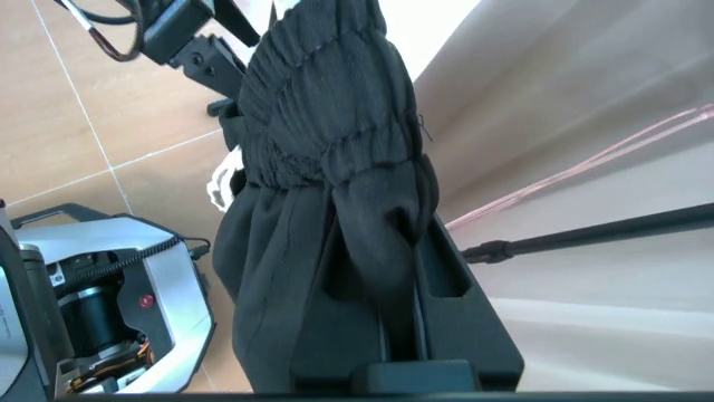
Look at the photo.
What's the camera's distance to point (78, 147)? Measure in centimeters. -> Roughly 106.9 centimeters.
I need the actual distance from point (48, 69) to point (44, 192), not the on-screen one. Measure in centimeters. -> Best guess: 38.7 centimeters.
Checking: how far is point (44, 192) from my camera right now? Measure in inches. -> About 40.1 inches.
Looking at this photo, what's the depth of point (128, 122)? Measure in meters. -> The depth is 1.127 meters.
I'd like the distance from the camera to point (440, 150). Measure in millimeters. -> I'd say 946 millimeters.
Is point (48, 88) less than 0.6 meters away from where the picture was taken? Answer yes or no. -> No
